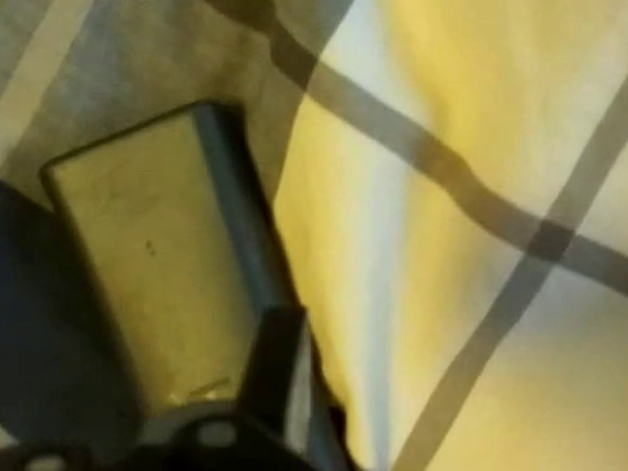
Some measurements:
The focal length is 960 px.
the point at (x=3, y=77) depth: 10.4 inches.
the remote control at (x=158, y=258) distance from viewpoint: 9.9 inches.
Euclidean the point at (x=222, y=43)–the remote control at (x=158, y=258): 2.3 inches.
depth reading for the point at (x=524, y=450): 9.6 inches.
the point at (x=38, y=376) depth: 10.4 inches.
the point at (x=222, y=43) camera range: 10.1 inches.
